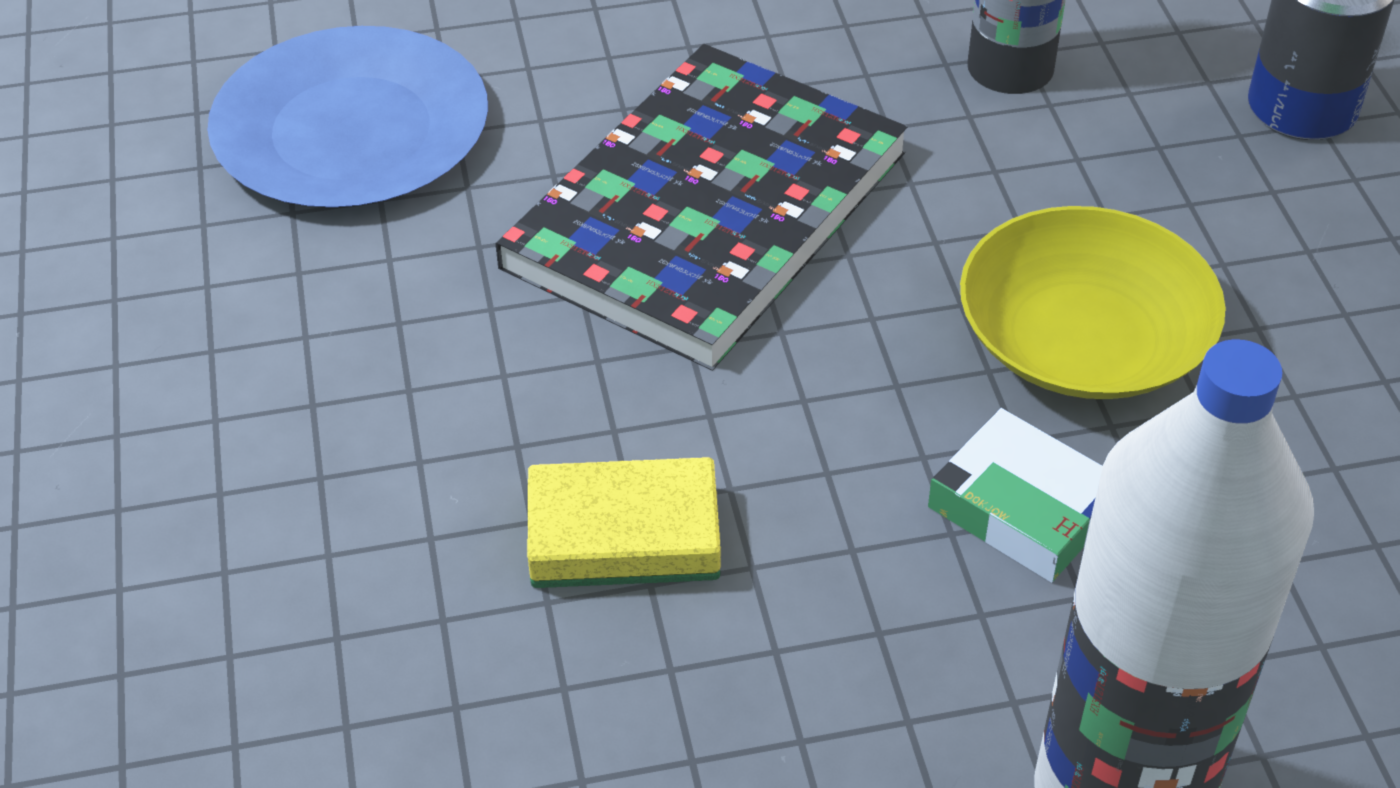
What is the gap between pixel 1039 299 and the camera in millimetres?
1236

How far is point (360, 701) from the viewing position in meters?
1.047

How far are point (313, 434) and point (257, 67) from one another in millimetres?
328

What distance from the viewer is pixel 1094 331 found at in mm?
1217

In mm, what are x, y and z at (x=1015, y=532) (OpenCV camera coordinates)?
(171, 75, 1090)

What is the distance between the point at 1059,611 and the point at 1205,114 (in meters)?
0.437

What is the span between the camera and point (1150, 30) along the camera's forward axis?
1.419 meters

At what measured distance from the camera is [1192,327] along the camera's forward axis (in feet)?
3.937

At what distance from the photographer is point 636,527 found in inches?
42.87

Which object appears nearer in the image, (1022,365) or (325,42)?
(1022,365)

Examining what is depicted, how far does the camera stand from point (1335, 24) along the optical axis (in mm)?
1265

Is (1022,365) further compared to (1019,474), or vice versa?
(1022,365)

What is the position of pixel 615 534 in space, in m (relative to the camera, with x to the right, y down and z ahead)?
(-0.046, 0.076, 1.086)

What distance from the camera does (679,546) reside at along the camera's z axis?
3.543 ft

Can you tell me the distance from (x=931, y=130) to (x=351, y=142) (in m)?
0.387

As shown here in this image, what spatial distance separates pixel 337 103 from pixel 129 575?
0.401 meters
